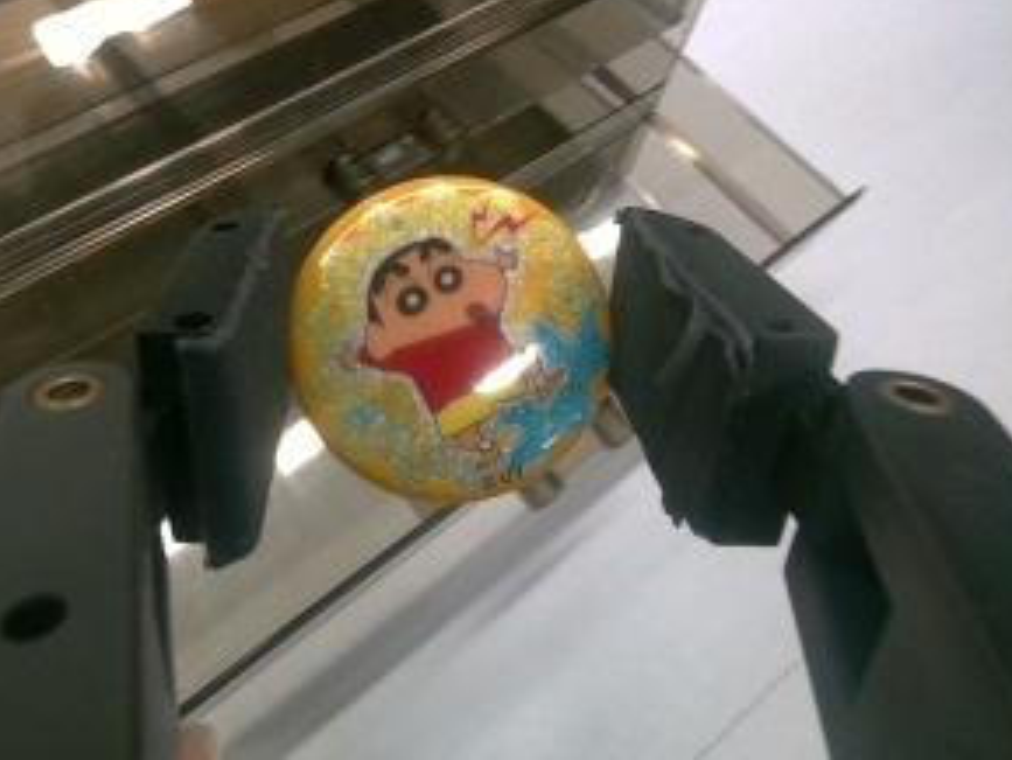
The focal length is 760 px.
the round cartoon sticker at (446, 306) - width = 4 centimeters.
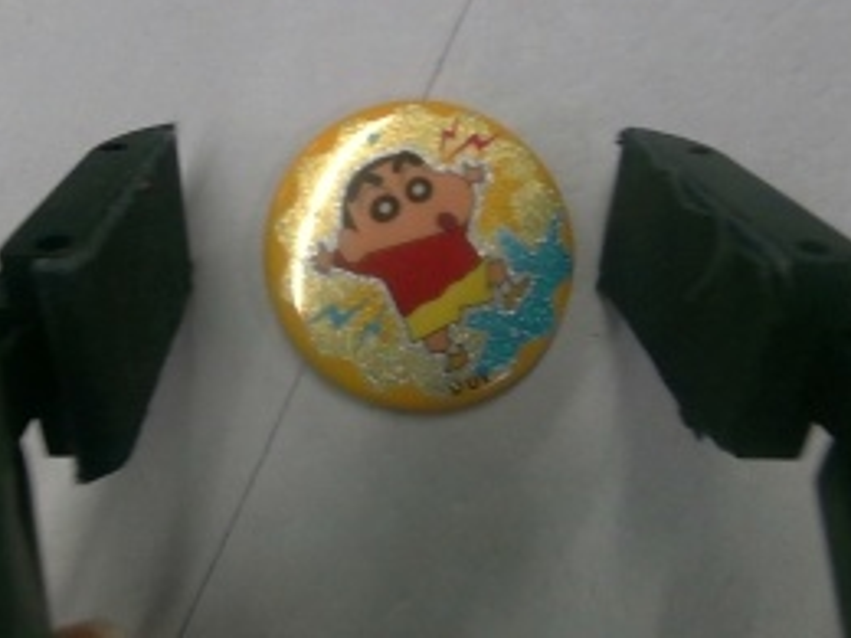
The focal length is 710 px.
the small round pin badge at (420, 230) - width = 4 centimeters.
